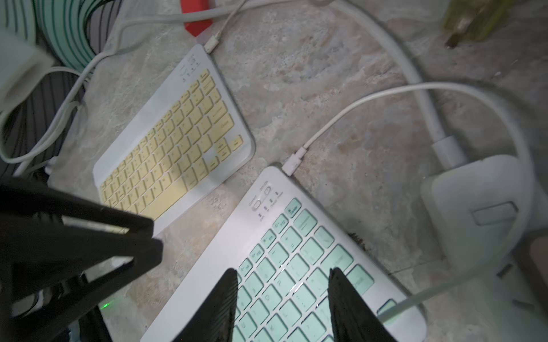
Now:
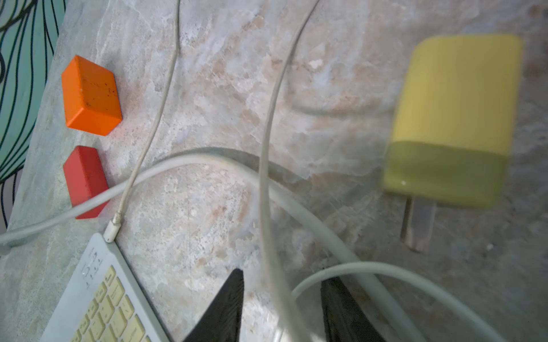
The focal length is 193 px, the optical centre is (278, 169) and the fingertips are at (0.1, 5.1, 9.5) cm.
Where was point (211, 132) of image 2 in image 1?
out of view
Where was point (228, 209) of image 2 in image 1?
[314, 38]
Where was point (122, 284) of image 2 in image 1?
[214, 80]
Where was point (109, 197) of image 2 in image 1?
[217, 14]
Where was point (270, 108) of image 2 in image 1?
out of view
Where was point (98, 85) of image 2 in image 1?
out of view
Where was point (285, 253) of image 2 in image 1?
[350, 70]
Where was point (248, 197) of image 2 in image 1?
[333, 31]
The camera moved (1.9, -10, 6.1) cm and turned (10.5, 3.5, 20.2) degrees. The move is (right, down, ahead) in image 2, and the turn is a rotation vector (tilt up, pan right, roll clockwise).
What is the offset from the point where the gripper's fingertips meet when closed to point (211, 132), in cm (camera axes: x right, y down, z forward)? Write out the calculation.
Match in image 1: out of view, so can't triangulate
Estimated depth ≈ 13.5 cm
Right of the camera ≈ -4.7 cm
Down from the camera ≈ -2.4 cm
From the fingertips = (right, down, depth) - fingertips = (-4.7, -2.4, 13.5) - (0.1, 5.1, 9.5) = (-4.8, -7.5, 4.0) cm
Would closing now pinch that exact spot? no
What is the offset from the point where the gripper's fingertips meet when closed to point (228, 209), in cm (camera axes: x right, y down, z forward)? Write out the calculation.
Match in image 1: (314, 38)
Lens distortion: small, but non-square pixels can throw off triangulation
Estimated depth ≈ 12.2 cm
Right of the camera = (x - centre x) * depth / focal length = (228 - 278) * 12.2 / 193 = -3.2 cm
Down from the camera = (y - centre y) * depth / focal length = (209 - 169) * 12.2 / 193 = 2.5 cm
From the fingertips = (right, down, depth) - fingertips = (-3.2, 2.5, 12.2) - (0.1, 5.1, 9.5) = (-3.3, -2.6, 2.7) cm
Would closing now pinch that exact spot? no
